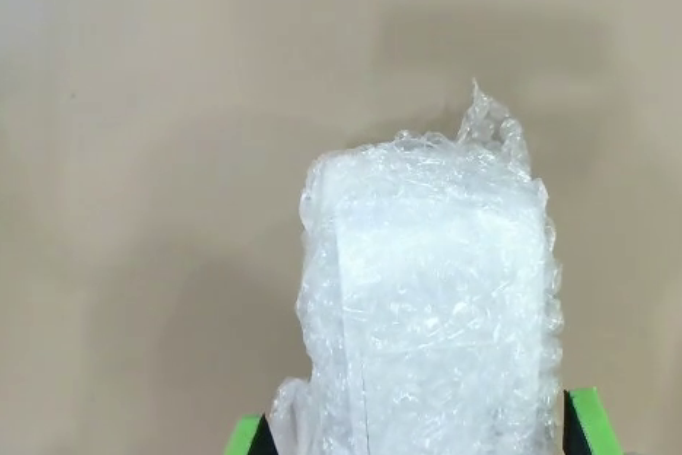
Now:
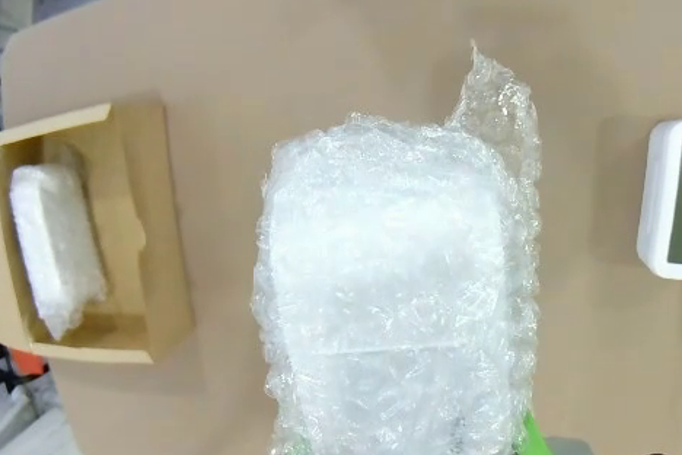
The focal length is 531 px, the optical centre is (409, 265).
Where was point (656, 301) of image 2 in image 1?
out of view
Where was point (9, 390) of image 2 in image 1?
out of view
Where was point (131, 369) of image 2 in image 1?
out of view
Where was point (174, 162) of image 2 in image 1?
out of view
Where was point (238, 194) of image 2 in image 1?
out of view
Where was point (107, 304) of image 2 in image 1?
out of view
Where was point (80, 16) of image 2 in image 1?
out of view
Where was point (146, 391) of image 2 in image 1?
out of view
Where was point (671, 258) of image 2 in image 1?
out of view
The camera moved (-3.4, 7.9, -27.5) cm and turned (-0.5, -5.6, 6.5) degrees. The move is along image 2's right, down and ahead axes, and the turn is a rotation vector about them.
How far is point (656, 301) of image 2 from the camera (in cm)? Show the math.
Same point in image 1: out of view, so can't triangulate
Depth by eye ≈ 47.9 cm
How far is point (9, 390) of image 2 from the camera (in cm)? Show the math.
Same point in image 1: out of view, so can't triangulate
Depth by eye ≈ 169.2 cm
